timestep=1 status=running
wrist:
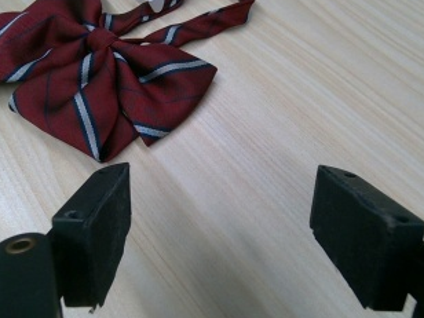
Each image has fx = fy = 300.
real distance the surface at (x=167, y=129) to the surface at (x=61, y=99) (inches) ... 2.2
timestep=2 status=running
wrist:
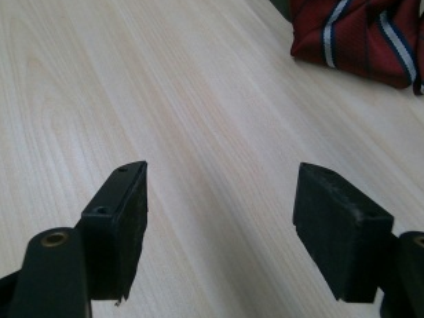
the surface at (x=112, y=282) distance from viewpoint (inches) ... 2.8
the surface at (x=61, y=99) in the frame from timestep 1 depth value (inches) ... 5.9
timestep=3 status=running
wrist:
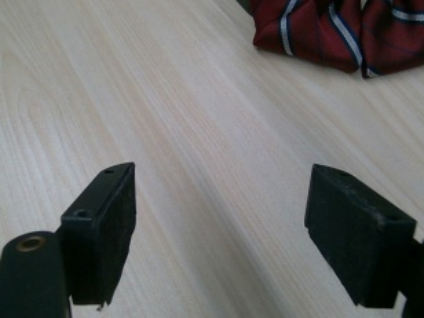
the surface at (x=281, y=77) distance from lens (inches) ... 7.6
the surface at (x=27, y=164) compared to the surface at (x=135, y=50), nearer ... surface at (x=27, y=164)
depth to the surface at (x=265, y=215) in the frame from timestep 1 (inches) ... 5.7
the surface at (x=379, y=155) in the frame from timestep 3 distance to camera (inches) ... 6.9
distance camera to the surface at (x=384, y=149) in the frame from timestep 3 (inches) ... 7.0
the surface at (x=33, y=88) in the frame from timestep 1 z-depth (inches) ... 5.9
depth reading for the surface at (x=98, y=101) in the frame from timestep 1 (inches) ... 5.9
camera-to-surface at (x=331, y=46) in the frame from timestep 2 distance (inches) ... 6.5
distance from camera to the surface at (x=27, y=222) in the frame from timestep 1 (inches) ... 5.3
